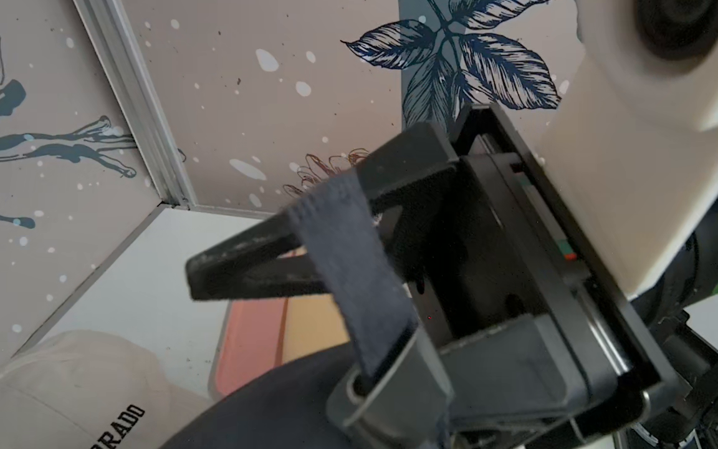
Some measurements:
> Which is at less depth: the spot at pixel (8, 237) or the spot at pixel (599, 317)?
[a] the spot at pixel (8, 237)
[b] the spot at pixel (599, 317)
[b]
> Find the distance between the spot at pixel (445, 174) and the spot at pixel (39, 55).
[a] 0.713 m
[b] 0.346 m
[a]
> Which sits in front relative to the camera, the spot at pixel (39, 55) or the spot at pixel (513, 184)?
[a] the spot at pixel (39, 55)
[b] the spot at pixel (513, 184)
[b]
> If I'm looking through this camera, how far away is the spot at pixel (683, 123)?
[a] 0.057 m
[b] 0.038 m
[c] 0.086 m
[a]
